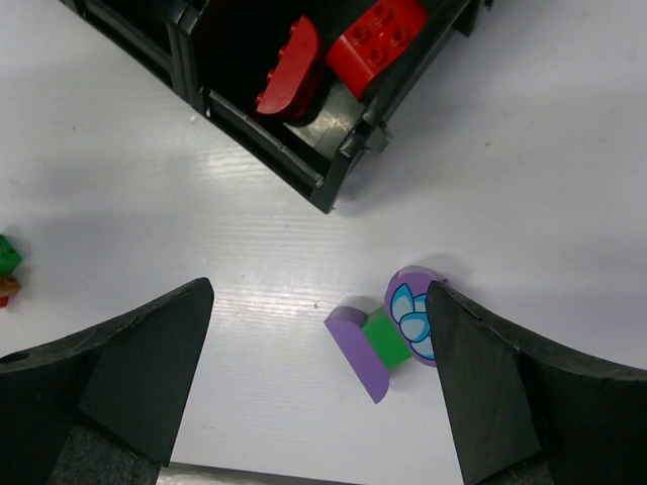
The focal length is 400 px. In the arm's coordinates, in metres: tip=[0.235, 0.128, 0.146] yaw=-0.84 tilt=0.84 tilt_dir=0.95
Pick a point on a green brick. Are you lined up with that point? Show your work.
Green brick: at (378, 328)
Where the gripper would land, going straight down: (372, 255)
Error right in the picture ≈ 0.010 m
Error up in the picture ≈ -0.045 m
Picture right, in the arm's axes = (cos(yaw), sin(yaw)) = (cos(-0.84), sin(-0.84)) = (0.667, -0.745)
Picture up, in the arm's axes = (-sin(yaw), cos(yaw)) = (0.745, 0.667)
Move = error right × picture right + error up × picture up = 0.010 × (0.667, -0.745) + (-0.045) × (0.745, 0.667) = (-0.027, -0.037) m
Target = tip + move = (0.235, 0.128) + (-0.027, -0.037) = (0.208, 0.091) m
Distance to move = √((-0.027)² + (-0.037)²) = 0.046 m
Lined up (within 0.02 m)? 0.046 ≥ 0.02, so no
